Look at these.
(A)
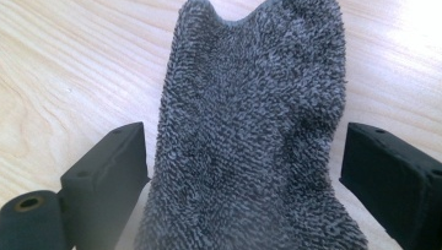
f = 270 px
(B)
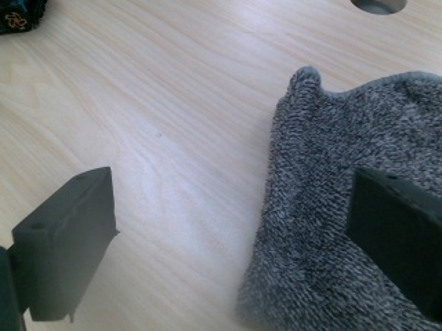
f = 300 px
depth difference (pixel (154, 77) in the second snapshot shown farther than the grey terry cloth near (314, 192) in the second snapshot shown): 81mm
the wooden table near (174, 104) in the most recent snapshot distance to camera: 221mm
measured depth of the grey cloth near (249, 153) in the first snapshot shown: 106mm
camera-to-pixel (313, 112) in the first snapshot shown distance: 113mm
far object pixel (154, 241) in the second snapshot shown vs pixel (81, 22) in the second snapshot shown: Pixel (81, 22) in the second snapshot shown
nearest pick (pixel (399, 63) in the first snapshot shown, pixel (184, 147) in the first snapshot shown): Pixel (184, 147) in the first snapshot shown
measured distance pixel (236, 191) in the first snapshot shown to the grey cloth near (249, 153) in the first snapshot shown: 16mm
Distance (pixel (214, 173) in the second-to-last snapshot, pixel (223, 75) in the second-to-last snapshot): 49mm
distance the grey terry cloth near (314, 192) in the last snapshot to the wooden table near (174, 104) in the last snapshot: 121mm
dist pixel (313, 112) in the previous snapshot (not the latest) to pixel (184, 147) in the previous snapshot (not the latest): 59mm
